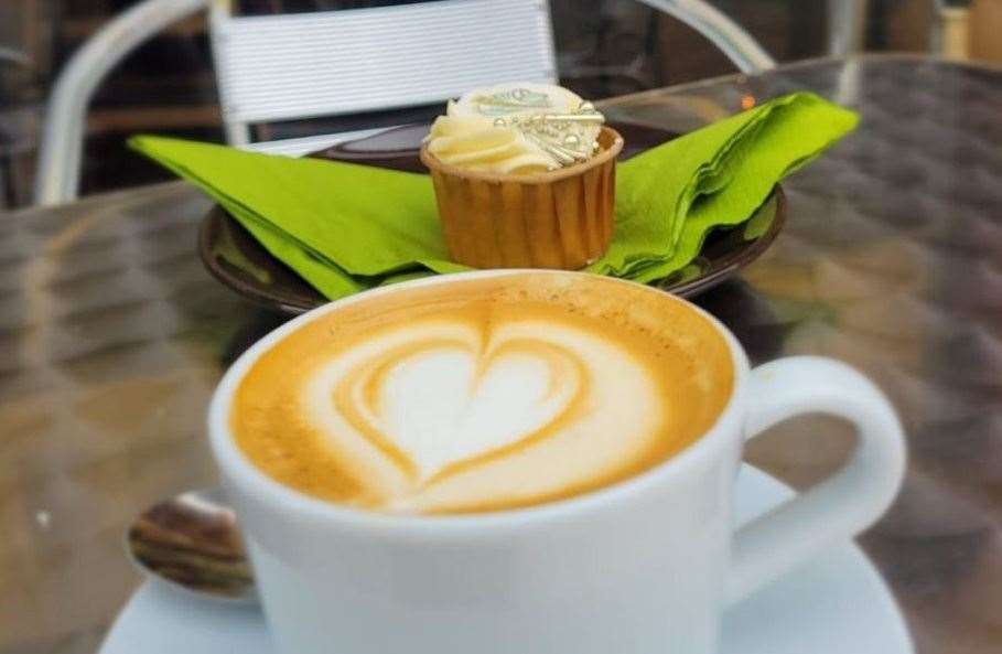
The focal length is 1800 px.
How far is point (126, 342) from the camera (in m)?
0.510
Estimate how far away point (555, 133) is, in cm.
51.7
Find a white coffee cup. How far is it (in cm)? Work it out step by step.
Location: (561, 546)
Opposite edges: (258, 579), (897, 485)
Span in pixels = sqrt((897 - 258)^2 + (579 - 485)^2) = 646 px
Physical span ≈ 12.1 cm
Distance = focal length * physical span / span in pixels = 1800 * 12.1 / 646 = 33.7 cm
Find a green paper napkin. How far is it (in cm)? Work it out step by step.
Location: (406, 225)
Opposite edges: (136, 148), (852, 126)
Span in pixels = sqrt((852 - 136)^2 + (148 - 126)^2) = 716 px
Physical span ≈ 20.6 cm
Distance = focal length * physical span / span in pixels = 1800 * 20.6 / 716 = 51.8 cm
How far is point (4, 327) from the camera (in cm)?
52.5
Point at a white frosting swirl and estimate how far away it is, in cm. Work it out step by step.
Location: (497, 135)
Opposite edges: (427, 139), (599, 126)
Span in pixels = sqrt((599 - 427)^2 + (139 - 126)^2) = 172 px
Physical span ≈ 5.0 cm
Distance = focal length * physical span / span in pixels = 1800 * 5.0 / 172 = 52.3 cm
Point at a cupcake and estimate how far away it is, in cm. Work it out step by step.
Location: (523, 178)
Opposite edges: (441, 116), (609, 239)
Span in pixels = sqrt((609 - 441)^2 + (239 - 116)^2) = 208 px
Physical span ≈ 5.9 cm
Distance = focal length * physical span / span in pixels = 1800 * 5.9 / 208 = 51.1 cm
